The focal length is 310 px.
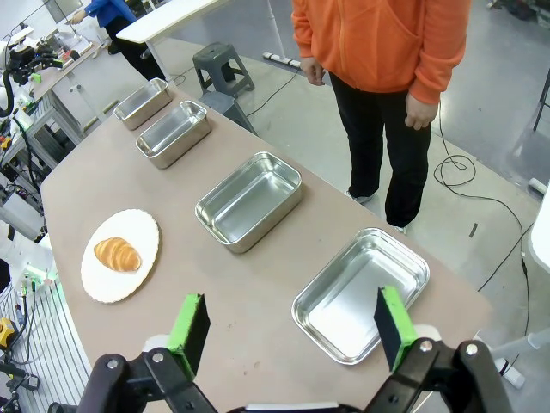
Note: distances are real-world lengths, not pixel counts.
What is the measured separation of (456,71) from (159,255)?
2327 millimetres

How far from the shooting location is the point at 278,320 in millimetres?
465

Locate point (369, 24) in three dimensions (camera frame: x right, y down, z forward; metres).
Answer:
(0.201, -0.404, 0.558)

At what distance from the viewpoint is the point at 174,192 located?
0.67 m

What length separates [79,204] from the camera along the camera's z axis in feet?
2.49

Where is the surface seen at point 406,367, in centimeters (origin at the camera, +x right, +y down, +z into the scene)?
(4.0, 4.7, 8.1)

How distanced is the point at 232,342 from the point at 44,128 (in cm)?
282.8

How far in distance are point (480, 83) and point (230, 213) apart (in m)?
2.16

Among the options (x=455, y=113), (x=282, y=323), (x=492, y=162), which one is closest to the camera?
(x=282, y=323)

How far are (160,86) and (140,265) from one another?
0.62 m

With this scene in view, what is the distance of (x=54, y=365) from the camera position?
0.67 meters

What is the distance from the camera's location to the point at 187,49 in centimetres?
312.9

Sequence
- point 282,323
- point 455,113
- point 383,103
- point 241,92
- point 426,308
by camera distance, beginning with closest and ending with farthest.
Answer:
point 426,308, point 282,323, point 383,103, point 455,113, point 241,92

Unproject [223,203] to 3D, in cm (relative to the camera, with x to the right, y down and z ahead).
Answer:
(-10.1, -1.9, 59.6)

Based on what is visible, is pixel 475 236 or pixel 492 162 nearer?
pixel 475 236

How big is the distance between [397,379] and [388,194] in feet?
4.15

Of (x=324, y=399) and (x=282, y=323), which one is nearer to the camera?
(x=324, y=399)

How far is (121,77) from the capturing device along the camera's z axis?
305.2cm

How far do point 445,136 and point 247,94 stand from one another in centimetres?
151.2

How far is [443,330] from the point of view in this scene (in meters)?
0.39

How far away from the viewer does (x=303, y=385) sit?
0.40m

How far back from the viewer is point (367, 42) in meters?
0.60

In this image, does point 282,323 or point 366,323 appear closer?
point 366,323
